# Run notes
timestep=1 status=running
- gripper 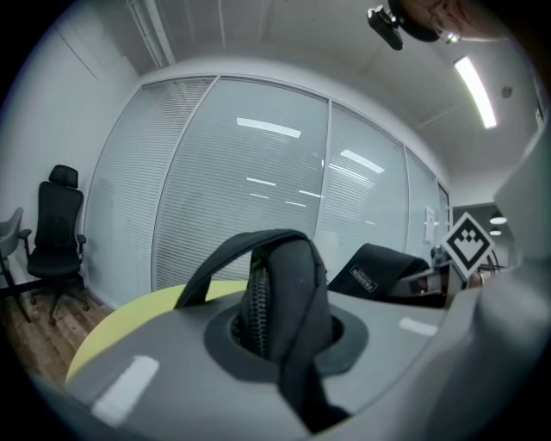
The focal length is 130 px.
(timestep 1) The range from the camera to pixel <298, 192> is 34.1 inches.
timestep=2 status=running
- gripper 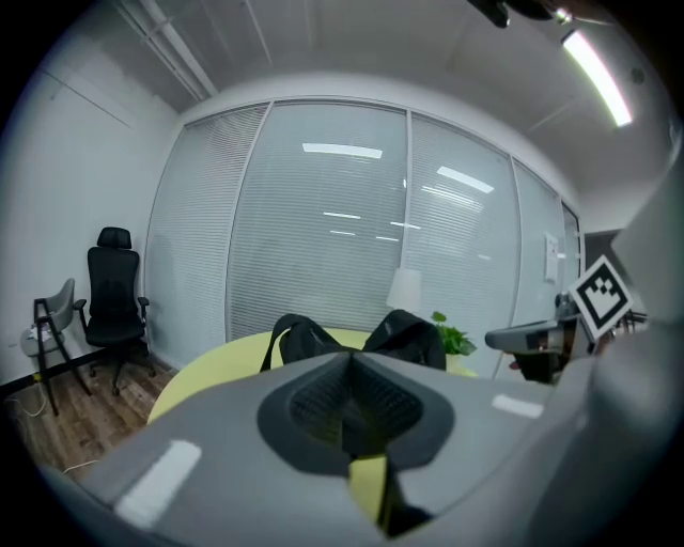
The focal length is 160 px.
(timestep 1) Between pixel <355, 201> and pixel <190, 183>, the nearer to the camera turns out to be pixel <190, 183>.
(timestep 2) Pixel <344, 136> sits 36.6 inches from the camera.
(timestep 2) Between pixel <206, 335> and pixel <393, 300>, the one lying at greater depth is pixel <206, 335>.
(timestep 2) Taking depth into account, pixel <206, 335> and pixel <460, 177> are 87.0 inches apart.
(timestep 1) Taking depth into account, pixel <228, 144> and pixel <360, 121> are 53.2 inches apart.
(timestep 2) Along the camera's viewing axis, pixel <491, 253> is 37.7 inches out.
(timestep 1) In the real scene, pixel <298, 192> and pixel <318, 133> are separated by 22.0 inches, point to point.
